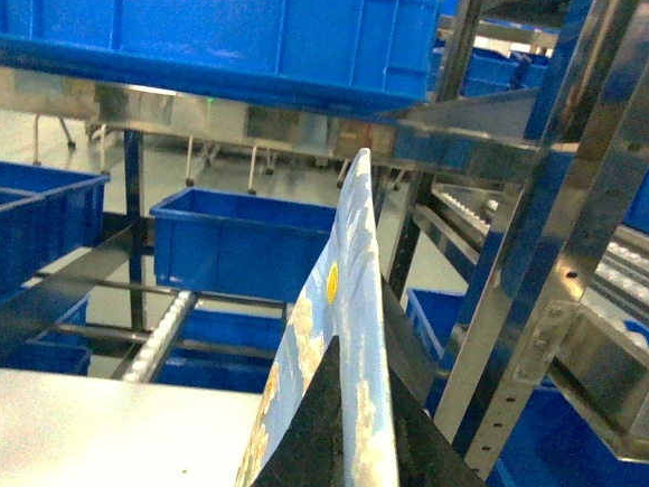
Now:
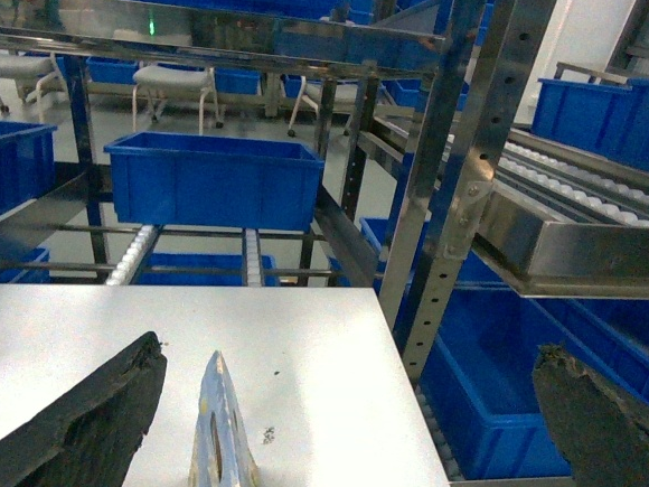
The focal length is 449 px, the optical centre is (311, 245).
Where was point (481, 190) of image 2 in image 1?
[565, 312]
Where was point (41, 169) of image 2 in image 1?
[89, 220]
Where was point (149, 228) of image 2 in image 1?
[186, 295]
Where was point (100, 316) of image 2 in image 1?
[116, 424]
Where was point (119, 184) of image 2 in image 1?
[161, 247]
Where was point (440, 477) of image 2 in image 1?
out of view
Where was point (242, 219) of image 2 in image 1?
[283, 293]
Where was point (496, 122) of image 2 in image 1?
[590, 238]
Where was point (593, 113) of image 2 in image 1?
out of view
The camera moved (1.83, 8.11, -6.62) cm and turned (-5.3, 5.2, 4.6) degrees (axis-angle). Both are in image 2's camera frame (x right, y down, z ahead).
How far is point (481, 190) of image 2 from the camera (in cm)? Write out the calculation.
Match in image 1: (565, 312)
Lens distortion: small
Without the rotation = (565, 312) rotated by (5.3, -5.2, -4.6) degrees = (515, 250)
Disparity in y = 250 - 190 = 60 px
Pixels from centre = 250 - 245 = 5 px
Depth = (focal length · move down - pixels from centre · move ahead) / disparity = (449 · 8.11 - 5 · (-6.62)) / 60 = (3641.39 - (-33.1)) / 60 = 3674.49 / 60 = 61.2 cm
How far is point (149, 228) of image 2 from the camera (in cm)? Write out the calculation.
Match in image 1: (186, 295)
Lens distortion: small
Without the rotation = (186, 295) rotated by (5.3, -5.2, -4.6) degrees = (145, 266)
Disparity in y = 266 - 228 = 38 px
Pixels from centre = 266 - 245 = 21 px
Depth = (focal length · move down - pixels from centre · move ahead) / disparity = (449 · 8.11 - 21 · (-6.62)) / 38 = (3641.39 - (-139.02)) / 38 = 3780.41 / 38 = 99.5 cm
